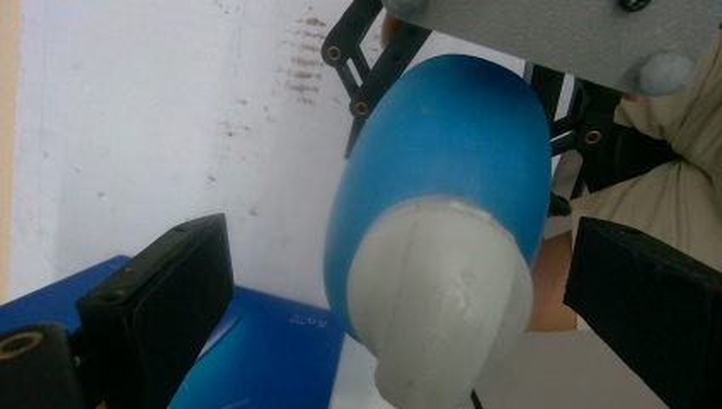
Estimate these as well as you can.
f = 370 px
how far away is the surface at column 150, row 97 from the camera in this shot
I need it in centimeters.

The surface at column 150, row 97 sits about 34.4 centimeters away.

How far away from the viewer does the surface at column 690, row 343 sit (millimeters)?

63 millimeters.

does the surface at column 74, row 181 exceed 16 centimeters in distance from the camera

Yes

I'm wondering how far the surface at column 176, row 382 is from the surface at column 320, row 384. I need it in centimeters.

Approximately 22.2 centimeters.

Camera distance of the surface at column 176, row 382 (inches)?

Approximately 2.9 inches.

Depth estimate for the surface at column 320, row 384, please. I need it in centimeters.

Close to 27.3 centimeters.

